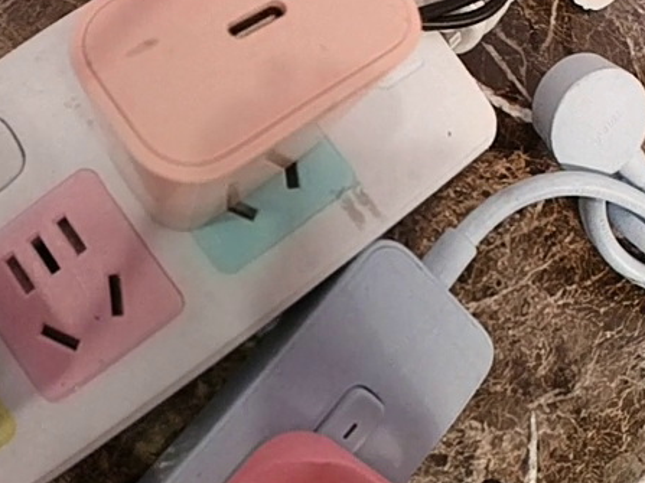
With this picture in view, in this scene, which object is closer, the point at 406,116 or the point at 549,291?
the point at 406,116

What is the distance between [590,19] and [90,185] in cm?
20.2

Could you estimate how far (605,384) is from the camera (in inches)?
6.32

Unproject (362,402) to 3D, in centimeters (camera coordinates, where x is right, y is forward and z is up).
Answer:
(0.9, 10.0, -3.4)

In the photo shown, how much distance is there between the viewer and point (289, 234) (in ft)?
0.314

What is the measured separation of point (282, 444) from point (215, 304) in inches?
1.14

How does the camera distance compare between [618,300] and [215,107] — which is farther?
[618,300]

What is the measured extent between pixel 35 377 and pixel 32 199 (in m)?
0.034

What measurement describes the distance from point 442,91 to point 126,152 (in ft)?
0.265

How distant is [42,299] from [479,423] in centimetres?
12.6

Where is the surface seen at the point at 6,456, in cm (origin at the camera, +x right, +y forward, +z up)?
(-6.0, 7.5, -4.2)

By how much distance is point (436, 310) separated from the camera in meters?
0.108

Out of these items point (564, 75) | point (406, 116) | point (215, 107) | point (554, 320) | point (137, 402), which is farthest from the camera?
point (554, 320)

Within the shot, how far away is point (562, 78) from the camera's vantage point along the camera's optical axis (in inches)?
5.01

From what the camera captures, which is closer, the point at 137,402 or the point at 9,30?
the point at 137,402

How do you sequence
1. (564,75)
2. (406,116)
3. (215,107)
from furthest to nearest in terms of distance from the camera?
(564,75)
(406,116)
(215,107)

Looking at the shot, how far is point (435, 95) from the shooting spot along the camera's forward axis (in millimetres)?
109

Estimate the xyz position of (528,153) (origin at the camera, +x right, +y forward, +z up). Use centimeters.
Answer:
(7.0, 15.6, 2.9)

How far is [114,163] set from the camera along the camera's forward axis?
86 mm

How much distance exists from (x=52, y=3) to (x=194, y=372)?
0.107 metres

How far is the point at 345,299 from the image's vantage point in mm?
102

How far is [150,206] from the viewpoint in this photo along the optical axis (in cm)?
8.0

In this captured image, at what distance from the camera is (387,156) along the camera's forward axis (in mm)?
104
